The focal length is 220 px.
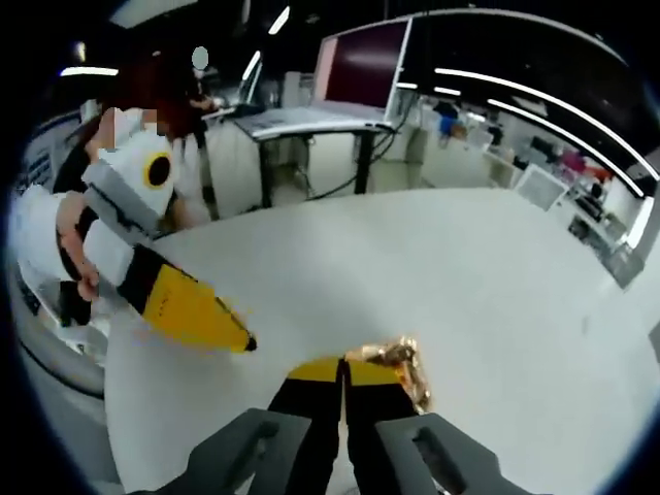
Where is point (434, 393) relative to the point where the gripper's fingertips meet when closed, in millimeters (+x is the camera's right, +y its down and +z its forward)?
(59, 49, 7)

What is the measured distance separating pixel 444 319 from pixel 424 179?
2746 millimetres

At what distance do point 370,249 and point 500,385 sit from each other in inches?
8.36

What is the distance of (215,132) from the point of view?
1.195 m

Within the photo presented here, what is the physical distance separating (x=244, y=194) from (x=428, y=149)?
7.150 ft

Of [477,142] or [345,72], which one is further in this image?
[477,142]

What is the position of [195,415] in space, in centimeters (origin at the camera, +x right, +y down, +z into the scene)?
(-10.7, 11.4, 9.9)

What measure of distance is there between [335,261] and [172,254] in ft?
0.712

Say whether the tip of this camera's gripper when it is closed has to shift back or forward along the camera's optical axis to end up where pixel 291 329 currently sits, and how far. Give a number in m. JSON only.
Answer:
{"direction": "forward", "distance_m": 0.045}

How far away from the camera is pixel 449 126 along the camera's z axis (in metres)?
2.126

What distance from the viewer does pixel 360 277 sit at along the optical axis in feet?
0.745

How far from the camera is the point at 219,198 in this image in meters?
1.503

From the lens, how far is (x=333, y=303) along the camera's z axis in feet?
0.651

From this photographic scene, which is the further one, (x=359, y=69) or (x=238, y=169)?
(x=238, y=169)

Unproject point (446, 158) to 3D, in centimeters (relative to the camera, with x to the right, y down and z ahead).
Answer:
(119.8, -116.9, 217.9)

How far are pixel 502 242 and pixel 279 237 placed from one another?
1.240 ft

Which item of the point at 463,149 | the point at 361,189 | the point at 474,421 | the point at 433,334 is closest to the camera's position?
the point at 474,421

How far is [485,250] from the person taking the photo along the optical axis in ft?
0.974

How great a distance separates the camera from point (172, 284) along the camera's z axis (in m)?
0.069

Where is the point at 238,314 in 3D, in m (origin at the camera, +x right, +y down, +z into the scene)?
(-0.094, 0.050, 0.176)

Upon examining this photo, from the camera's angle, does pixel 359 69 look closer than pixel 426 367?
No

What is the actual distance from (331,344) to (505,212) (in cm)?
55.6

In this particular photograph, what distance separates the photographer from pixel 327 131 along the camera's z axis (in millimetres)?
320

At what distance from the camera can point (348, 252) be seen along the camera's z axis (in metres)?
0.259

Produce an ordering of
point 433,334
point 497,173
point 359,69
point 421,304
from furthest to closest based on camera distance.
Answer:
point 497,173 → point 359,69 → point 421,304 → point 433,334

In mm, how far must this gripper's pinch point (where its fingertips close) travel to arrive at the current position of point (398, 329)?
66

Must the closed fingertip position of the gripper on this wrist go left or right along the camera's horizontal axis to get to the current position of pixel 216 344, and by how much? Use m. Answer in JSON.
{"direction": "left", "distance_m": 0.064}
